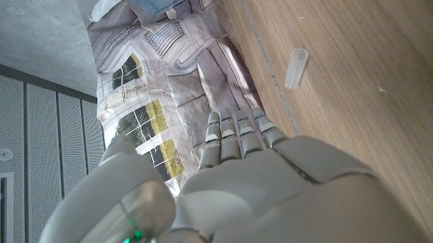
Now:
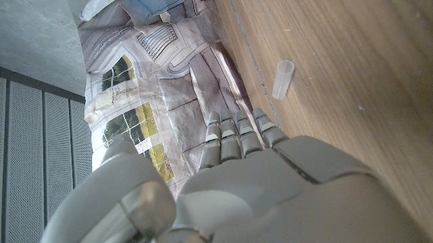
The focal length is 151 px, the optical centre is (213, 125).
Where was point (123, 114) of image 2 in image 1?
[134, 111]
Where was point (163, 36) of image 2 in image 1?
[170, 33]
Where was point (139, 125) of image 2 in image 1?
[149, 122]
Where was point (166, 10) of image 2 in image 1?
[172, 7]
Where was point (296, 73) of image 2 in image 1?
[310, 60]
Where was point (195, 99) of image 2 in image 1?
[204, 94]
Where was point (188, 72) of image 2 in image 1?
[195, 68]
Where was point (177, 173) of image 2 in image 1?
[187, 167]
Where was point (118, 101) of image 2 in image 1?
[128, 99]
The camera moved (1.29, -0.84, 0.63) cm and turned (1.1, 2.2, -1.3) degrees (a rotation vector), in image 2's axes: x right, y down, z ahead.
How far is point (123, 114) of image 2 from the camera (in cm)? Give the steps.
Same point in image 1: (134, 111)
Lens distortion: small
Corrected for the turn = (134, 111) rotated by (-1.1, -2.2, 1.3) degrees = (127, 112)
Shift in x = 127 - 123 = 4 px, too small to triangulate
Estimated depth ≈ 68.1 cm
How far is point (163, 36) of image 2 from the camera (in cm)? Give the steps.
Same point in image 1: (170, 33)
Lens distortion: small, but non-square pixels can throw off triangulation
Estimated depth ≈ 73.2 cm
